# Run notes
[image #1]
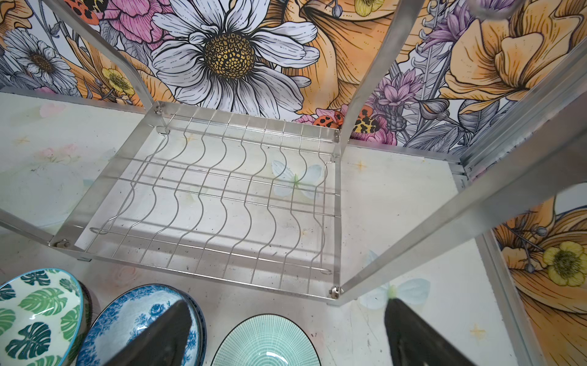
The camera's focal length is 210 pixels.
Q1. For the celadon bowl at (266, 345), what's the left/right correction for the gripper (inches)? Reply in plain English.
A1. Roughly 0.8 inches left for the celadon bowl at (266, 345).

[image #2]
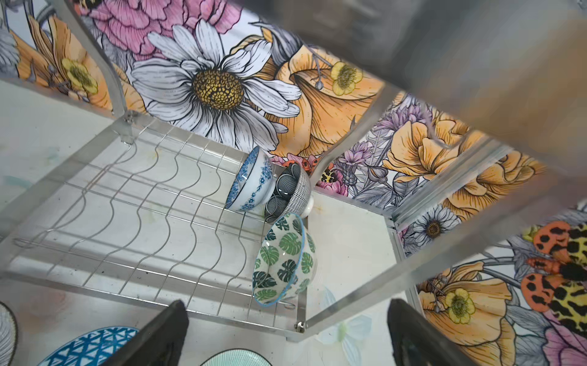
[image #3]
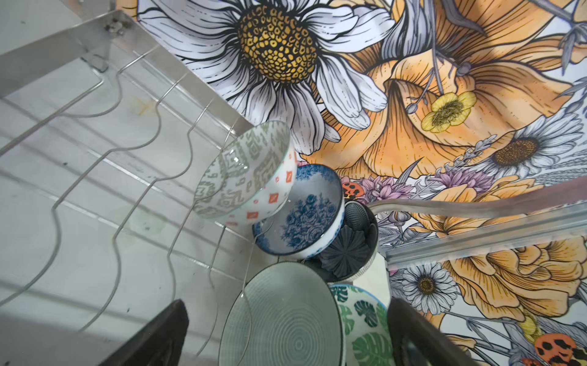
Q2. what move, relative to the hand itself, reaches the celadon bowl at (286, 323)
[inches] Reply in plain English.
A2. Move the gripper 0.0 inches right, 3.6 inches down and 2.1 inches forward.

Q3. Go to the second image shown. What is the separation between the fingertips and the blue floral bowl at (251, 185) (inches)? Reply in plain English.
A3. 9.1 inches.

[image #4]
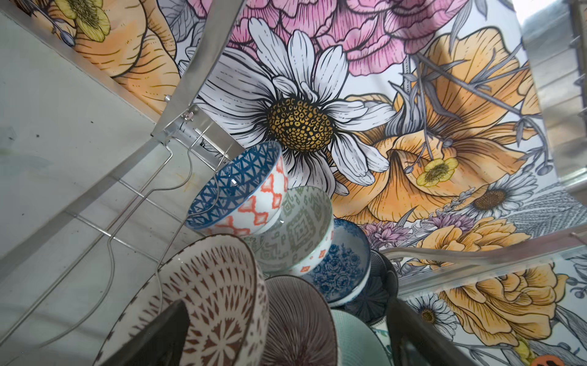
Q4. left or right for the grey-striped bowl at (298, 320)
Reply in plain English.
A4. Right!

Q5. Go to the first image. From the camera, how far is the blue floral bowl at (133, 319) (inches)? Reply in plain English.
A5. Its depth is about 9.5 inches.

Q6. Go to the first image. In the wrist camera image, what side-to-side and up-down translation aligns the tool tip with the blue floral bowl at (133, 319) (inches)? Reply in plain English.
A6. It needs 7.0 inches left and 5.7 inches down.

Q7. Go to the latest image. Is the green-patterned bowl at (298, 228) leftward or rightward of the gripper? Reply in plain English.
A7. Going by the photo, right.

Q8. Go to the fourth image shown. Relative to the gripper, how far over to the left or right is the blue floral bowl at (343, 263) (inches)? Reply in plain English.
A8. Something like 3.3 inches right.

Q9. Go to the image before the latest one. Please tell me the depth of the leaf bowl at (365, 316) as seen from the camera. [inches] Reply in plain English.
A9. 9.0 inches or so.

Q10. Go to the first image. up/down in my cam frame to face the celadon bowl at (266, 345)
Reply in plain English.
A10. Looks like down.

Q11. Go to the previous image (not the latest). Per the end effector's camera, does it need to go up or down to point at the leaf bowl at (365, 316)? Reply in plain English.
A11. Down, in its own frame.

